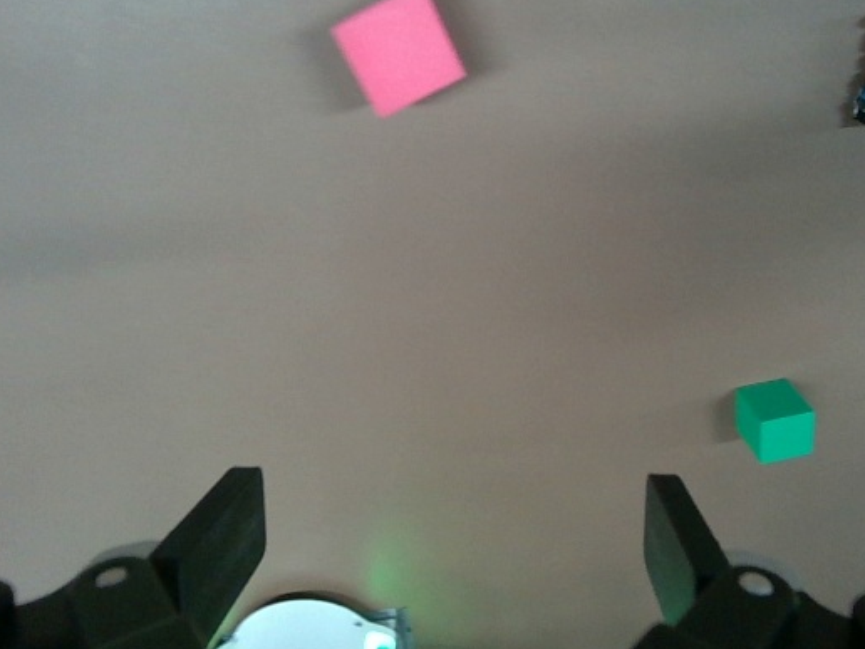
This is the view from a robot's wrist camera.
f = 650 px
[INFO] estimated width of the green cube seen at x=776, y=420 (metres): 0.07
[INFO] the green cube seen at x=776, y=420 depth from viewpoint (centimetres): 56
